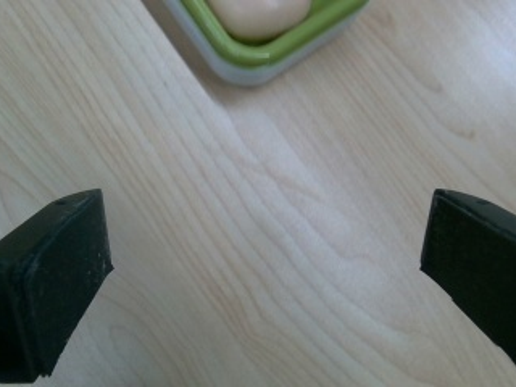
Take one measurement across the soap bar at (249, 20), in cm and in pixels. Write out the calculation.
Real size: about 4.0 cm
Opposite edges: (220, 20), (302, 20)
Size in pixels = 302 - 220 = 82 px
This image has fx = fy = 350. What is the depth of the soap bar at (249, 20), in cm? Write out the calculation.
Depth = focal length * real size / size in pixels = 350 * 4.0 / 82 = 17.1 cm
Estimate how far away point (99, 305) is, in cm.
17.4
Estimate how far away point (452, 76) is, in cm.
20.5
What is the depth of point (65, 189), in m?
0.18
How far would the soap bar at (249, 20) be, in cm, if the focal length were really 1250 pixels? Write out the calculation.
Depth = focal length * real size / size in pixels = 1250 * 4.0 / 82 = 61.0 cm
